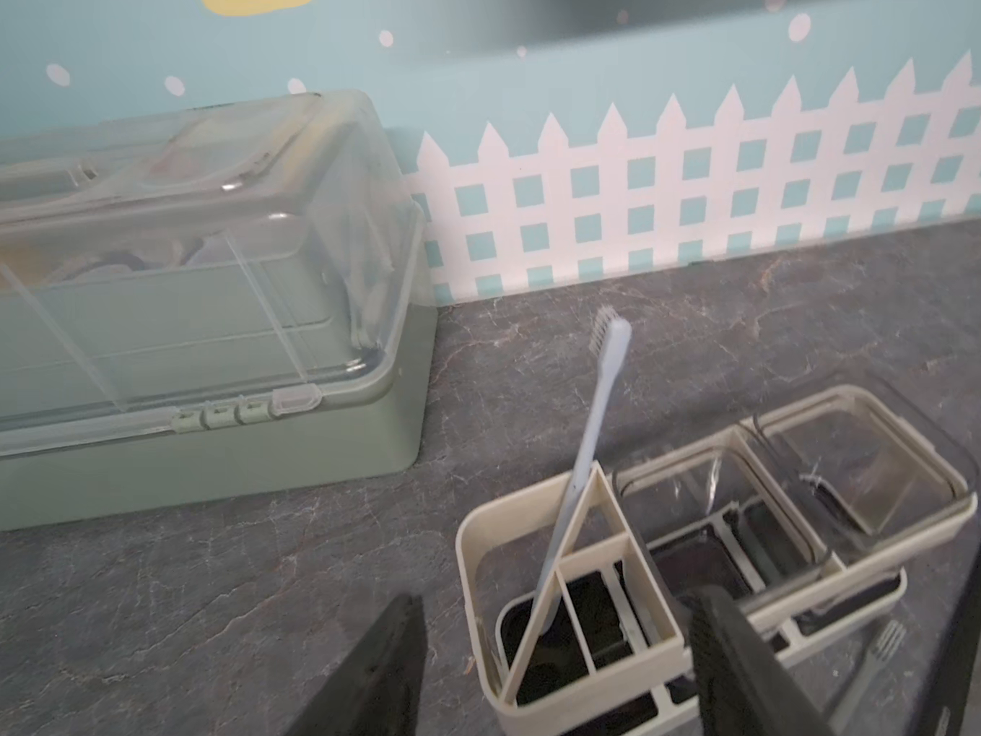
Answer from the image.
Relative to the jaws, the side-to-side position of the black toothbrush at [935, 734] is 182 millimetres right.
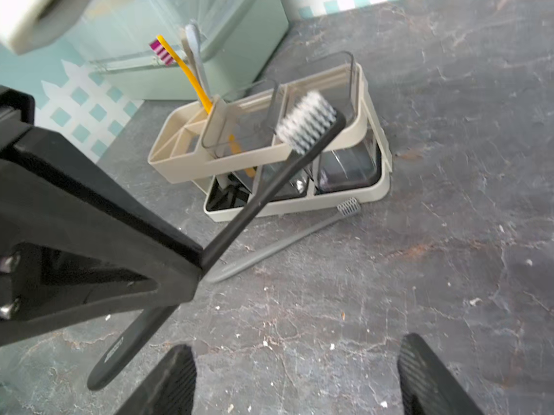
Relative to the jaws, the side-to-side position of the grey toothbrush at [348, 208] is 56 millimetres right.
